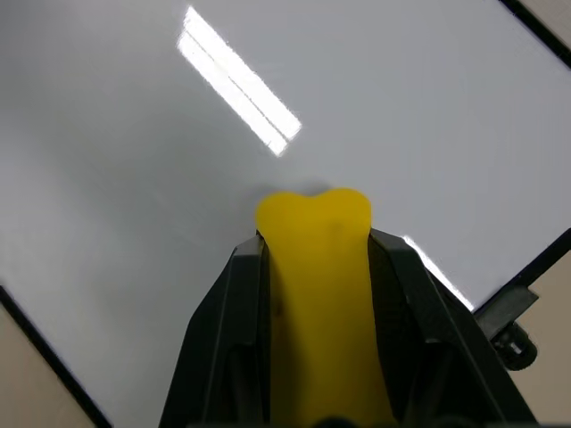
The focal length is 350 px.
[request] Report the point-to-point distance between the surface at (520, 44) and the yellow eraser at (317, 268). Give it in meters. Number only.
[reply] 0.103
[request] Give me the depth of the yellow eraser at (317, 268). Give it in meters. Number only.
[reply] 0.090
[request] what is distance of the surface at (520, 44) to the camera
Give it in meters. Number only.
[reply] 0.115
